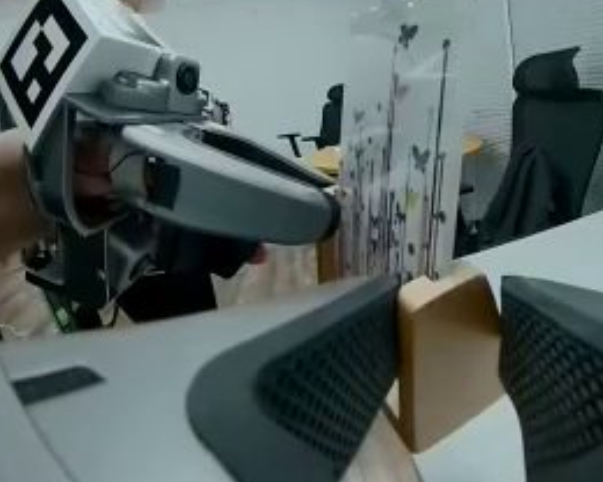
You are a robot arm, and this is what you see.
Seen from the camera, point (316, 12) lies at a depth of 3232 millimeters.
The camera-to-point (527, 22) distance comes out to 1114 millimeters.
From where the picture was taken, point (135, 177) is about 169 millimeters away.
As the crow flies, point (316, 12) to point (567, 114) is 3193 millimeters.
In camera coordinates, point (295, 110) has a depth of 3605 millimeters.
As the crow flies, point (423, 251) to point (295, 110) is 3740 millimeters.
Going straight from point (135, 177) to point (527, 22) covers 1675 millimeters.
